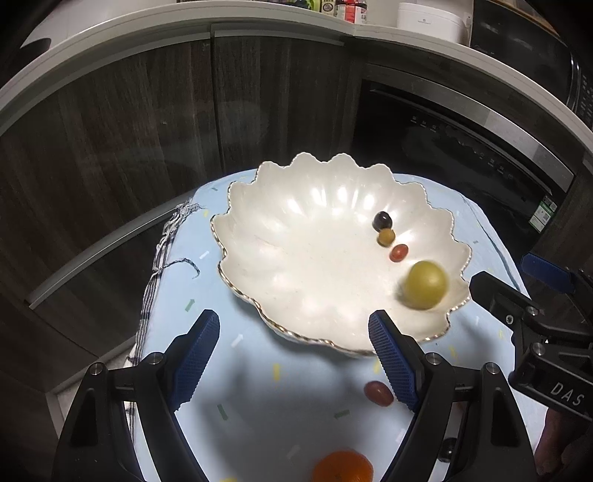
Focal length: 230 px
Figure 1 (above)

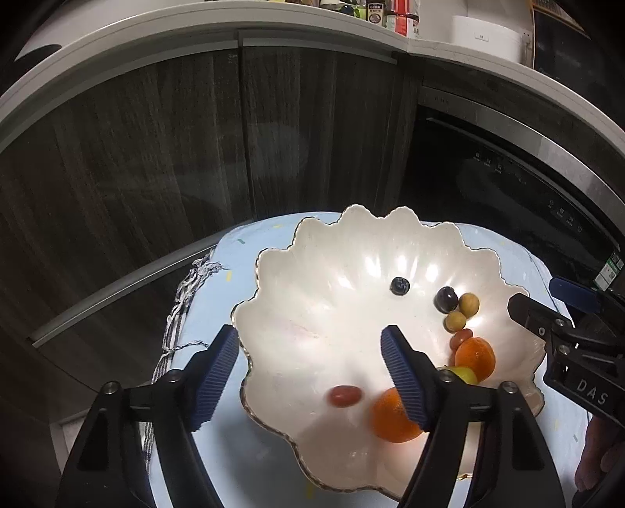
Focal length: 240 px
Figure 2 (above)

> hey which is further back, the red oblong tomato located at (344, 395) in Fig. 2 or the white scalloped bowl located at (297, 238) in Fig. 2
The white scalloped bowl
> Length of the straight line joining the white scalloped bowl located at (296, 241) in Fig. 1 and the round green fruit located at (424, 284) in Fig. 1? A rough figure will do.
159 millimetres
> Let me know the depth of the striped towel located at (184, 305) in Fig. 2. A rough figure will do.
236 millimetres
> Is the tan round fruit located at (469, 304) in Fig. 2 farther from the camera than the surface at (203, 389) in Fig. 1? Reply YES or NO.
YES
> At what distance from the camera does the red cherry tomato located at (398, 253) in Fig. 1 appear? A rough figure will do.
262 millimetres
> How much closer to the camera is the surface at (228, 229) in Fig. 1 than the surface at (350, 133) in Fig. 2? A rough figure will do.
212 millimetres
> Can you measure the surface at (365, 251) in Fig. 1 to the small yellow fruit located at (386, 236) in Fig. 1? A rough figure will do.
33 millimetres
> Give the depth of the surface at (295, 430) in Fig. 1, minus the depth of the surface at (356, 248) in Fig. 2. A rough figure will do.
-112 millimetres
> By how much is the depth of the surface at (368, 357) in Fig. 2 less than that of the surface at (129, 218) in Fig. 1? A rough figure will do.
165 millimetres
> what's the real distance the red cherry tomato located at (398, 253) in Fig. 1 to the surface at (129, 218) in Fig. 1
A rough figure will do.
474 millimetres
